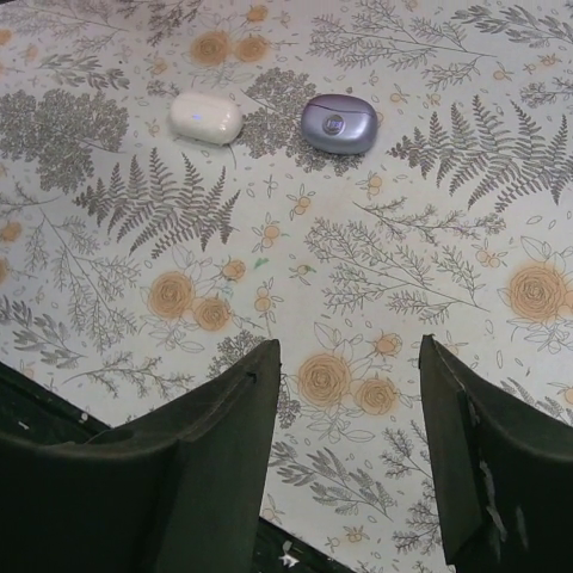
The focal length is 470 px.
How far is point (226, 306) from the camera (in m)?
0.38
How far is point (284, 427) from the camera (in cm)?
35.1
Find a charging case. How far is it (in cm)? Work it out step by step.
Position in the image: (205, 116)
Edges: (169, 111), (242, 126)
Size in pixels = sqrt((242 - 169)**2 + (126 - 111)**2) = 75 px
Real size ~ 6.5 cm
Depth = focal length * real size / size in pixels = 470 * 6.5 / 75 = 40.7 cm
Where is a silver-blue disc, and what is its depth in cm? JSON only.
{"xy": [339, 123], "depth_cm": 37.0}
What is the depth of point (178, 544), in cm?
6.8
